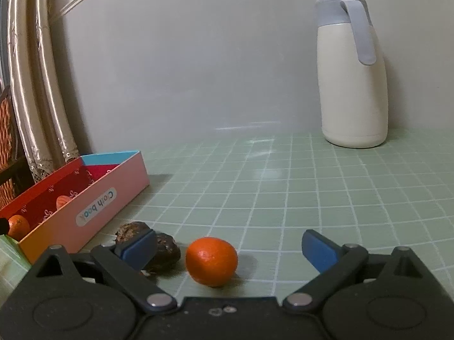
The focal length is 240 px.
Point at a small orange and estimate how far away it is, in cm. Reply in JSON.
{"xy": [211, 261], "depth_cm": 15.4}
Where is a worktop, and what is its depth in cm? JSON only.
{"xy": [332, 189], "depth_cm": 26.2}
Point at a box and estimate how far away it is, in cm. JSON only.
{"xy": [77, 201], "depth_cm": 22.7}
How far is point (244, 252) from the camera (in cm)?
19.8
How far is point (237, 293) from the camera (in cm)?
15.9
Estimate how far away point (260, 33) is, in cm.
42.6
